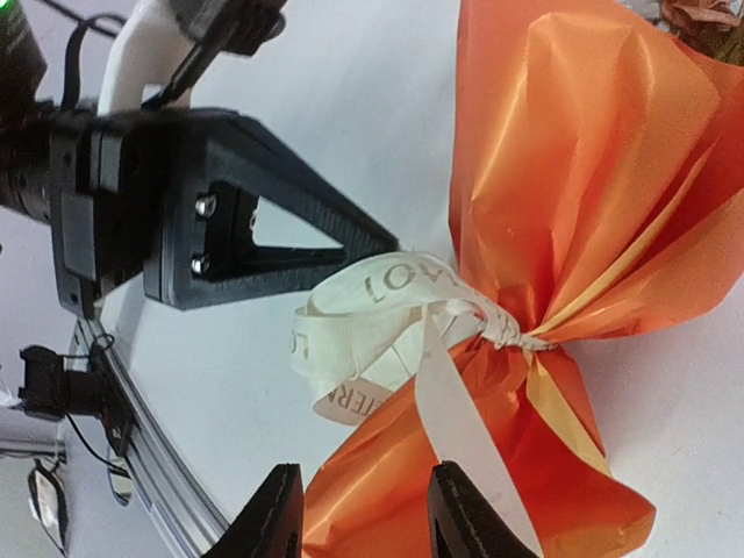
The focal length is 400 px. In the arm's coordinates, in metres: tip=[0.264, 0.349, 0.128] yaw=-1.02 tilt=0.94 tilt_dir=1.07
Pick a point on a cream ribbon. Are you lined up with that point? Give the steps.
Cream ribbon: pixel (373, 324)
Going straight down, the gripper lands at: (505, 435)
Error right in the image ≈ -0.012 m
Error up in the image ≈ 0.046 m
Image right, in the arm's axes = (cos(yaw), sin(yaw)) = (cos(-1.02), sin(-1.02)) = (0.523, -0.852)
Image up, in the arm's axes = (-sin(yaw), cos(yaw)) = (0.852, 0.523)
Move = error right × image right + error up × image up = -0.012 × (0.523, -0.852) + 0.046 × (0.852, 0.523) = (0.033, 0.034) m
New position = tip + move = (0.264, 0.349) + (0.033, 0.034) = (0.297, 0.383) m
Distance to move = √(0.033² + 0.034²) = 0.047 m
Lined up (within 0.02 m)? 0.047 ≥ 0.02, so no
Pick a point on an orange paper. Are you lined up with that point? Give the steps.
Orange paper: pixel (598, 208)
Going straight down, the gripper lands at: (505, 435)
Error right in the image ≈ 0.064 m
Error up in the image ≈ 0.078 m
Image right, in the arm's axes = (cos(yaw), sin(yaw)) = (cos(-1.02), sin(-1.02)) = (0.523, -0.852)
Image up, in the arm's axes = (-sin(yaw), cos(yaw)) = (0.852, 0.523)
Move = error right × image right + error up × image up = 0.064 × (0.523, -0.852) + 0.078 × (0.852, 0.523) = (0.100, -0.014) m
New position = tip + move = (0.264, 0.349) + (0.100, -0.014) = (0.364, 0.335) m
Distance to move = √(0.100² + (-0.014)²) = 0.101 m
Lined up (within 0.02 m)? 0.101 ≥ 0.02, so no
